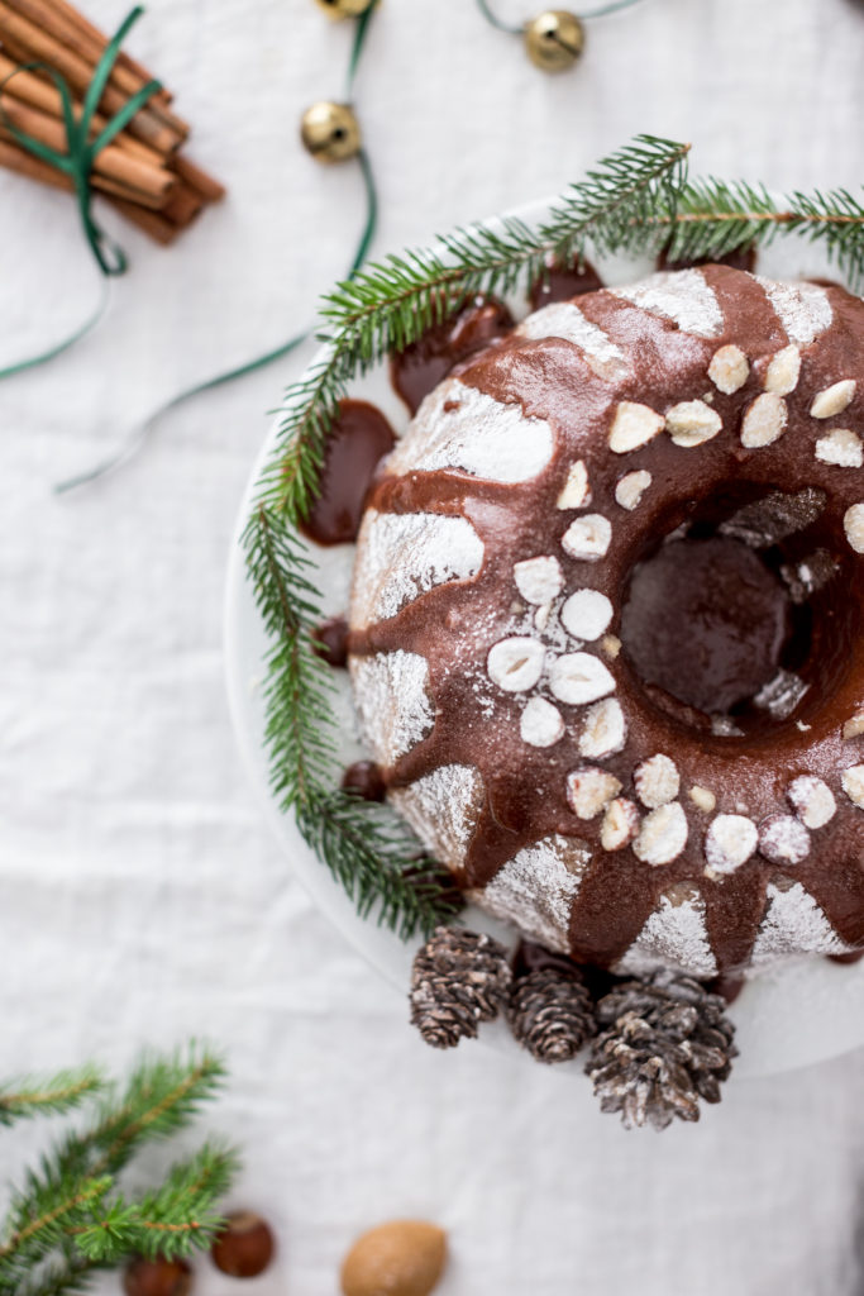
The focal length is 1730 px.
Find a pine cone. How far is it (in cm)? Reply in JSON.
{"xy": [660, 1049], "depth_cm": 50.1}
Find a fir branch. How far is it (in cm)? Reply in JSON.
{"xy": [313, 749], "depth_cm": 54.1}
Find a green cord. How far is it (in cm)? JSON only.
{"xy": [280, 348], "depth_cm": 60.4}
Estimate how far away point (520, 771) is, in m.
0.480
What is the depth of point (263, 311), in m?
0.605
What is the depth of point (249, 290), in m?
0.605
